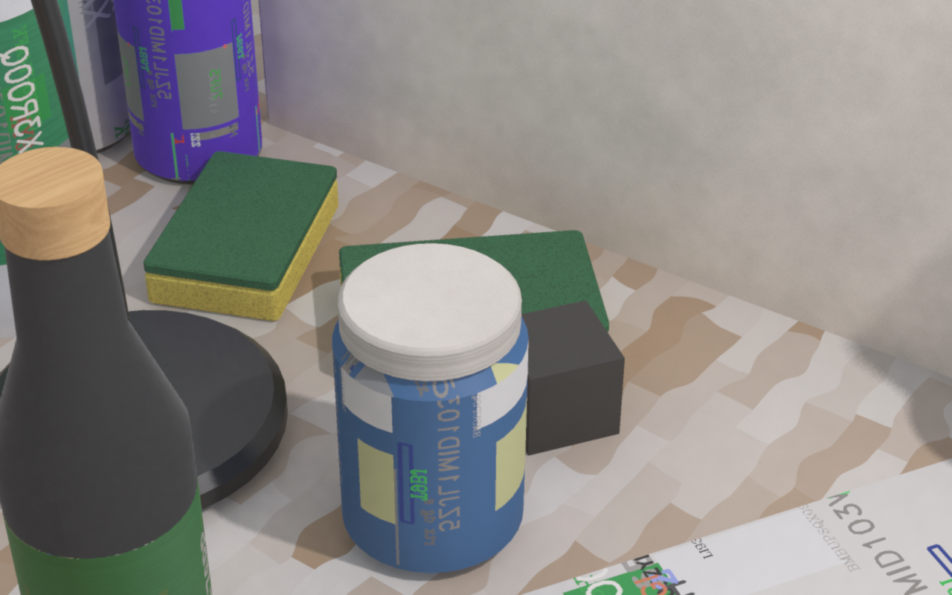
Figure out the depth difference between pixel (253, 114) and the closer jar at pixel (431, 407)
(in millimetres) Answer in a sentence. The distance from the camera to pixel (253, 114) exceeds that to the jar at pixel (431, 407) by 269mm.
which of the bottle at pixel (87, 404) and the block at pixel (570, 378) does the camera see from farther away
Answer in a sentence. Depth comparison of the bottle at pixel (87, 404) and the block at pixel (570, 378): the farther is the block.
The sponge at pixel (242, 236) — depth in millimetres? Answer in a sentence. Seen from the camera, the sponge at pixel (242, 236) lies at a depth of 812mm.
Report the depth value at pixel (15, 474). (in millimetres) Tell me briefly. Looking through the camera, pixel (15, 474) is about 512mm away.
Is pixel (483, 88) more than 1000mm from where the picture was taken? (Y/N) N
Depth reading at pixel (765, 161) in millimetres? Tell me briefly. Measured from the camera, pixel (765, 161) is 766mm away.
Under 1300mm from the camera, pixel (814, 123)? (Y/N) Y
